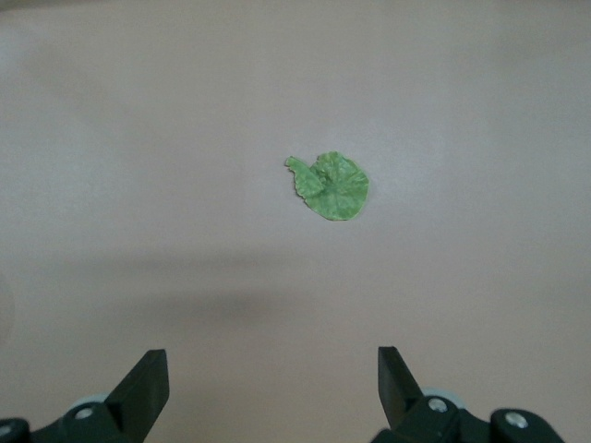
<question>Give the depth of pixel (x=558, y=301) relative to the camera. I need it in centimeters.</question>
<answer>about 60.8 cm</answer>
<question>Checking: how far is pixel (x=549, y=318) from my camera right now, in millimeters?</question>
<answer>about 610 mm</answer>
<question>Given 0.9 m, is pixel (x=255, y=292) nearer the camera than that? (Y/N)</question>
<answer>Y</answer>
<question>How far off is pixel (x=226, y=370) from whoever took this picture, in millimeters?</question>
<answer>about 616 mm</answer>
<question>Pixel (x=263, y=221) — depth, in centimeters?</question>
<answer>about 60.3 cm</answer>
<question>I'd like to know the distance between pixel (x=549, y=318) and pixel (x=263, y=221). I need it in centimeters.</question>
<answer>about 52.0 cm</answer>
